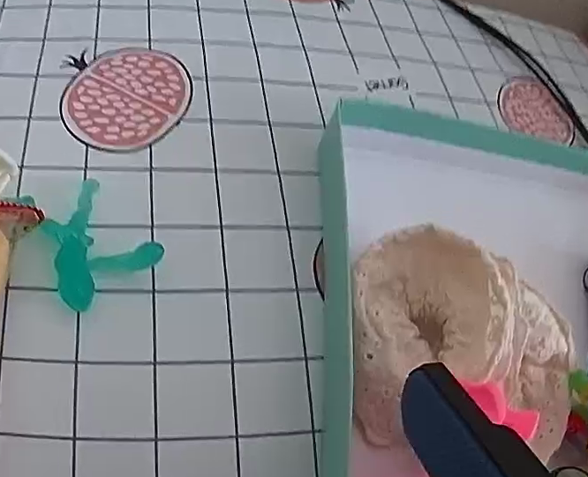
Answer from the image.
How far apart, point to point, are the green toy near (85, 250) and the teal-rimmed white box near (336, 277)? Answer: Close to 98 mm.
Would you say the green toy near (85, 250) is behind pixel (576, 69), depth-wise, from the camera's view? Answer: nope
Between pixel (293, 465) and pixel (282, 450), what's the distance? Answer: About 7 mm.
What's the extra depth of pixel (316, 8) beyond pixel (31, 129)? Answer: About 94 mm.
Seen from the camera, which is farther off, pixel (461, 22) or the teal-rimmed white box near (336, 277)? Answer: Pixel (461, 22) lies farther out.
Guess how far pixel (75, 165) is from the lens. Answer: 225 mm.
